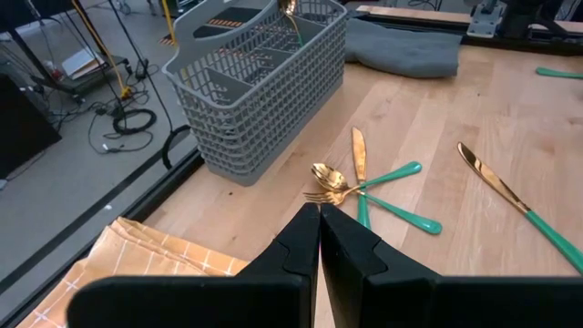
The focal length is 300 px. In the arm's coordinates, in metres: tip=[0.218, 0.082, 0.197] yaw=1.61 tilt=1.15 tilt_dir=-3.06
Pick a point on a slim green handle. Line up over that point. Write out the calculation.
Slim green handle: at (549, 233)
Spot straight below the gripper: below the picture
Offset right in the picture ≈ 0.246 m
Offset up in the picture ≈ 0.110 m
Picture right, in the arm's axes = (cos(yaw), sin(yaw)) = (cos(1.61), sin(1.61)) = (-0.039, 0.999)
Picture up, in the arm's axes = (-sin(yaw), cos(yaw)) = (-0.999, -0.039)
Move = offset right × picture right + offset up × picture up = 0.246 × (-0.039, 0.999) + 0.110 × (-0.999, -0.039) = (-0.119, 0.241) m
Target = tip + move = (0.218, 0.082) + (-0.119, 0.241) = (0.099, 0.323) m
Length of the move = √((-0.119)² + 0.241²) = 0.269 m
Lined up to begin with (within 0.02 m)? 0.269 ≥ 0.02, so no
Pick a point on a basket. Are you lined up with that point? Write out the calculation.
Basket: at (246, 96)
Spot straight below the gripper: below the picture
Offset right in the picture ≈ -0.074 m
Offset up in the picture ≈ 0.235 m
Picture right, in the arm's axes = (cos(yaw), sin(yaw)) = (cos(1.61), sin(1.61)) = (-0.039, 0.999)
Picture up, in the arm's axes = (-sin(yaw), cos(yaw)) = (-0.999, -0.039)
Move = offset right × picture right + offset up × picture up = -0.074 × (-0.039, 0.999) + 0.235 × (-0.999, -0.039) = (-0.232, -0.083) m
Target = tip + move = (0.218, 0.082) + (-0.232, -0.083) = (-0.014, -0.001) m
Length of the move = √((-0.232)² + (-0.083)²) = 0.246 m
Lined up (within 0.02 m)? 0.246 ≥ 0.02, so no
